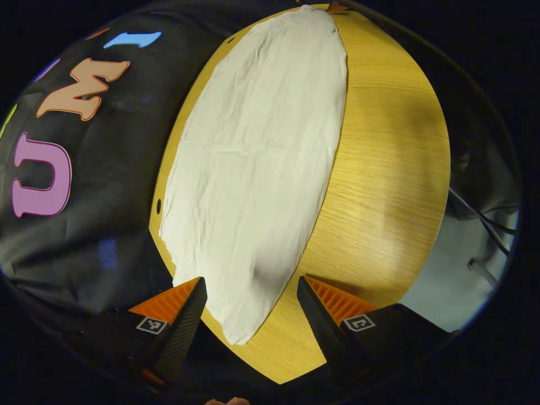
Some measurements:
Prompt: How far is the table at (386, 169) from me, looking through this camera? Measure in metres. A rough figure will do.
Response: 0.11 meters.

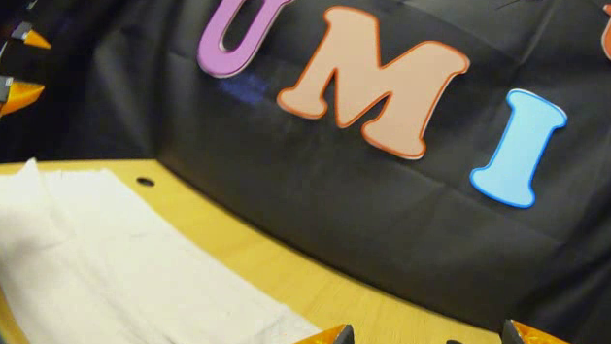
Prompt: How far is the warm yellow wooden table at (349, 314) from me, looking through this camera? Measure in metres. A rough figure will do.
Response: 0.57 meters.

